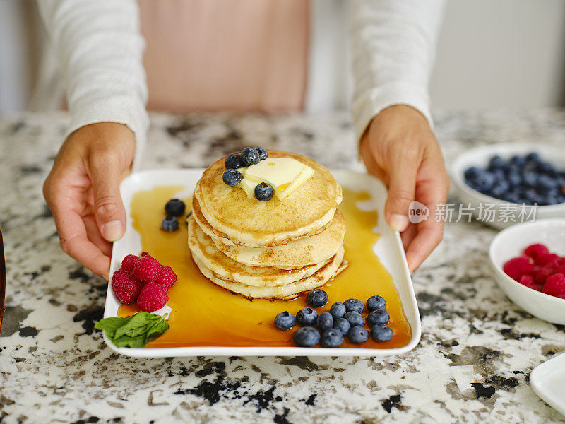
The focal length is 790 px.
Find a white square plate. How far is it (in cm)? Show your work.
Pixel: (381, 249)
Edges: (112, 251), (409, 277)
Apparent span = √((409 − 112)² + (277 − 251)²) = 298 px
Real span ≈ 24.1 cm
Distance = focal length × real span ÷ apparent span = 790 × 24.1 ÷ 298 = 63.9 cm
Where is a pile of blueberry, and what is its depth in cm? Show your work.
Pixel: (337, 321)
Edges: (275, 324), (389, 318)
Apparent span = √((389 − 275)² + (324 − 318)²) = 114 px
Real span ≈ 8.2 cm
Distance = focal length × real span ÷ apparent span = 790 × 8.2 ÷ 114 = 56.8 cm
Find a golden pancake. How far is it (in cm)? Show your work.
Pixel: (277, 290)
Edges: (206, 277), (335, 274)
Apparent span = √((335 − 206)² + (277 − 274)²) = 129 px
Real span ≈ 9.7 cm
Distance = focal length × real span ÷ apparent span = 790 × 9.7 ÷ 129 = 59.4 cm
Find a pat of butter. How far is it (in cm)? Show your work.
Pixel: (276, 175)
Edges: (241, 180), (313, 172)
Apparent span = √((313 − 241)² + (180 − 172)²) = 72 px
Real span ≈ 5.5 cm
Distance = focal length × real span ÷ apparent span = 790 × 5.5 ÷ 72 = 60.3 cm
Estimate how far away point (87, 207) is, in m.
0.677
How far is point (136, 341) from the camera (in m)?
0.537
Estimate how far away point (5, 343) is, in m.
0.582
